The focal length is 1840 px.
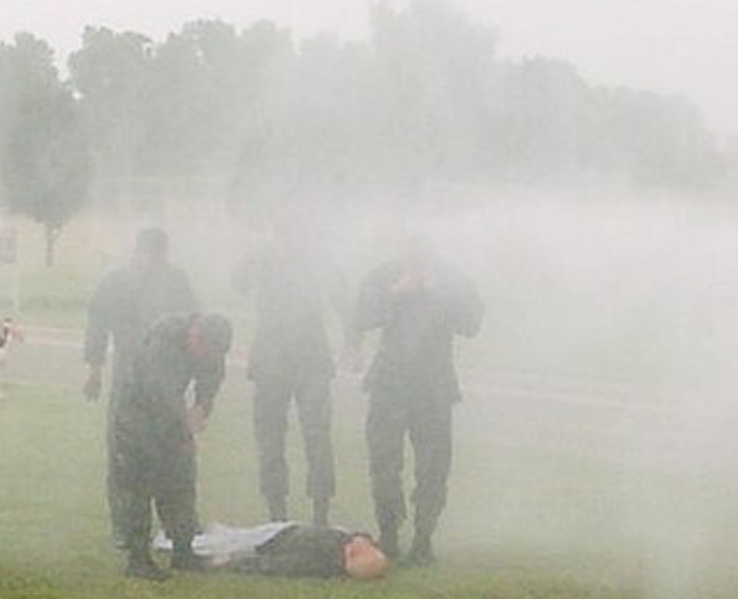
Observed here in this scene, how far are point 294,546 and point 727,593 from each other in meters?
2.26

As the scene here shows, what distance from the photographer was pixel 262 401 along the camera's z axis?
38.3 ft

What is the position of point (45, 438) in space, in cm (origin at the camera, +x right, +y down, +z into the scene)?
(-295, 126, 1709)

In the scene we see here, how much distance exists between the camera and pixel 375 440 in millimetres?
10176

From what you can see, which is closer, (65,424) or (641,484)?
(641,484)

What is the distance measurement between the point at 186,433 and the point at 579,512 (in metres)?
3.27

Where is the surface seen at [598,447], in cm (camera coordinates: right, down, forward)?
(195, 126, 1563)

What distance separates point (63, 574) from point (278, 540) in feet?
3.69

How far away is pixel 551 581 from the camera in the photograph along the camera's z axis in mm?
9435

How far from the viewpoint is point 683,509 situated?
40.2ft

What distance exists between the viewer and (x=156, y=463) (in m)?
9.75

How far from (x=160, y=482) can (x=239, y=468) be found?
16.5 ft

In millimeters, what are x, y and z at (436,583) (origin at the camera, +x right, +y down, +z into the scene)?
(344, 1446, 9397)

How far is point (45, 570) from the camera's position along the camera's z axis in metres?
9.90

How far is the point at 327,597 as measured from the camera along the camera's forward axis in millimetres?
9042

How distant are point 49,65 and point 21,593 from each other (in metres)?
10.9

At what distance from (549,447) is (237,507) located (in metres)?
4.30

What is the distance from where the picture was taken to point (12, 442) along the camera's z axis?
16.6 meters

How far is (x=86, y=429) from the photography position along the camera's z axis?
17949 mm
